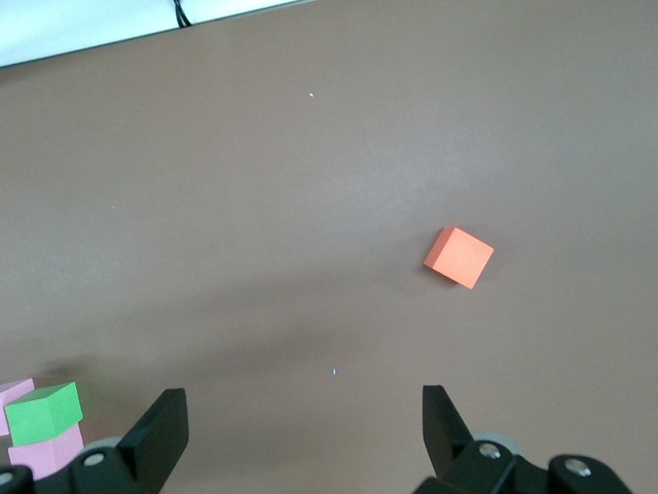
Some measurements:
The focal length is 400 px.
Query: Must the end effector translate rightward to align with the orange cube?
Result: yes
Query: How far in the gripper's pointing direction does the orange cube lie beyond the fingertips in centimeters? Leave out the unit.
Result: 35.7
